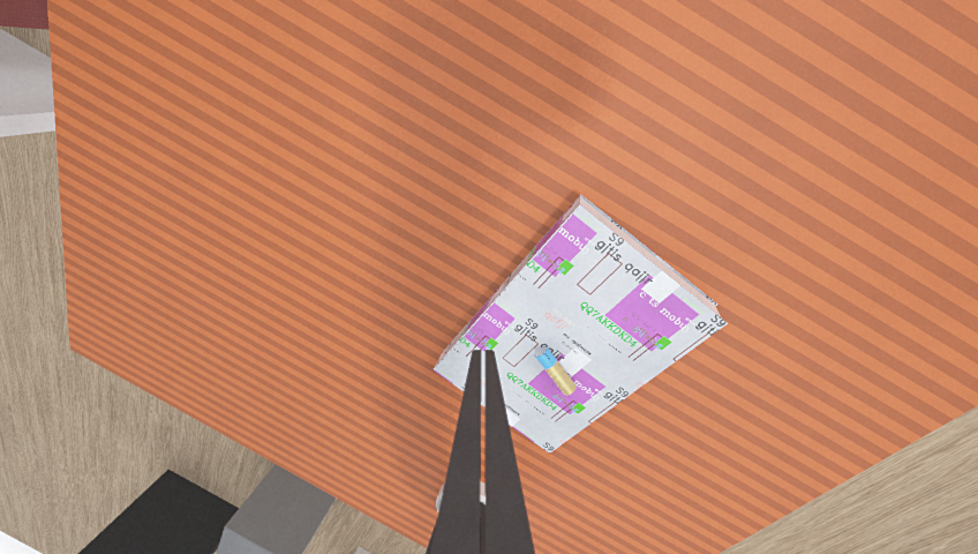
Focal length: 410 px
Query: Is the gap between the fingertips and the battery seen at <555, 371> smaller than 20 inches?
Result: Yes.
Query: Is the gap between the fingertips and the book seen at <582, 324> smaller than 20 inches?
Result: Yes.
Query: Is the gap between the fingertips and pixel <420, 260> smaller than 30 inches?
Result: Yes.
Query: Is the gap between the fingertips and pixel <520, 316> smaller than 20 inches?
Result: Yes.
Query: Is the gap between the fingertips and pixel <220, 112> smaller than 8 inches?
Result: No.
